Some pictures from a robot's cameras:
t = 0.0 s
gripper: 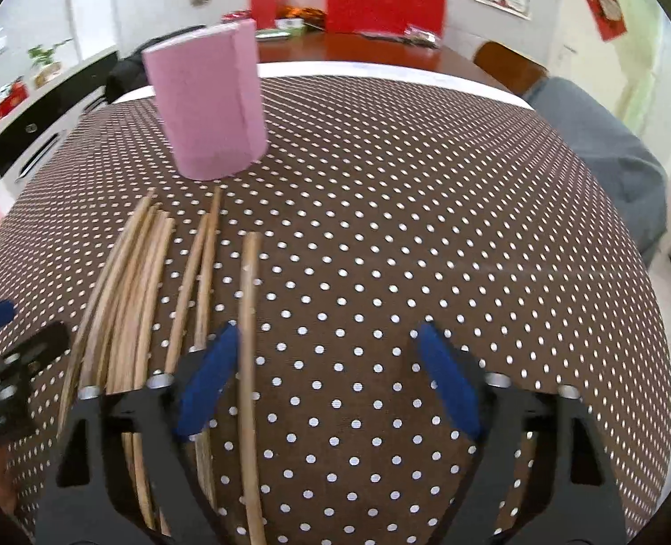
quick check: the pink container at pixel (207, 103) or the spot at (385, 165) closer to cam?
the pink container at pixel (207, 103)

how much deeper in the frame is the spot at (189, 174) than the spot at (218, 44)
7.4 cm

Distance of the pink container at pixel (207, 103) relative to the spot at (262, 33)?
83.5 cm

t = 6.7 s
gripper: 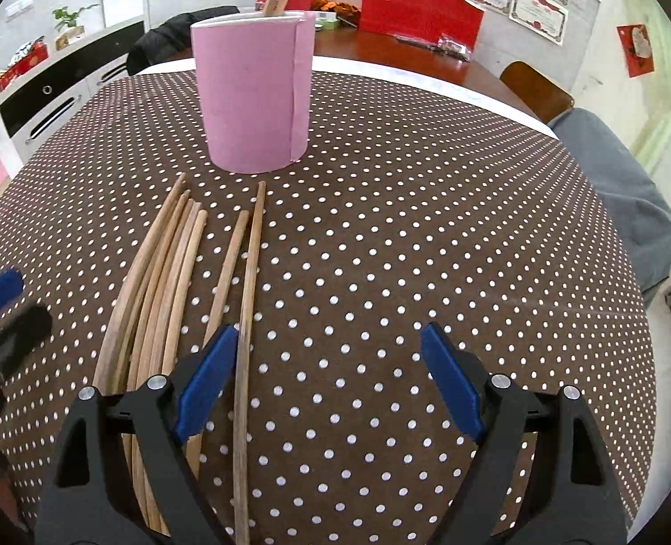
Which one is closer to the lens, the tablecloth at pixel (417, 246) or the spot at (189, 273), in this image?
the spot at (189, 273)

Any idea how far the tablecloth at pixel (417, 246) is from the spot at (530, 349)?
9.7 cm

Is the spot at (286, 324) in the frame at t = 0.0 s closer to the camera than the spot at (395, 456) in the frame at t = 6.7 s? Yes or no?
no

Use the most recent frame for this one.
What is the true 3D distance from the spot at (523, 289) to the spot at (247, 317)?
16.8 cm

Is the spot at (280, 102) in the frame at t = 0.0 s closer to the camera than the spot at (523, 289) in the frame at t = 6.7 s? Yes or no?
no

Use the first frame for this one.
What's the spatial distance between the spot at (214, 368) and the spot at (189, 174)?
15.3 cm

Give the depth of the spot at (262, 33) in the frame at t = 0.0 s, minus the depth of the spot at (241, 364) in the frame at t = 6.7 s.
49.9 cm

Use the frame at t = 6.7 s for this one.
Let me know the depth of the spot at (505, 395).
6.6 cm

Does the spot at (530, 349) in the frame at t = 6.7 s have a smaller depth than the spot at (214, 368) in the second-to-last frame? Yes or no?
no

